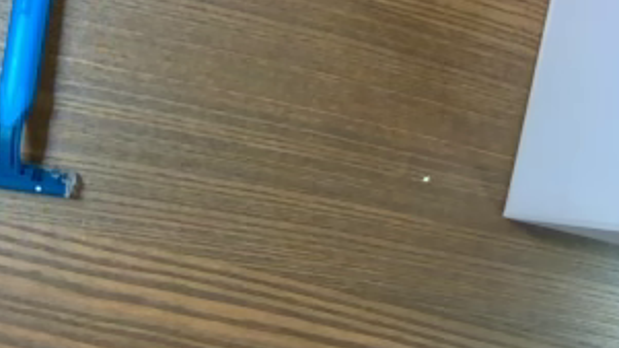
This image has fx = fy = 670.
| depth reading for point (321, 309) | 0.28 m. |
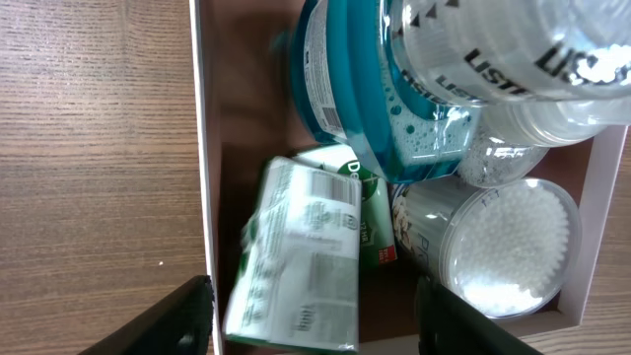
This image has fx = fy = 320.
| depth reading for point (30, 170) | 0.18 m. |
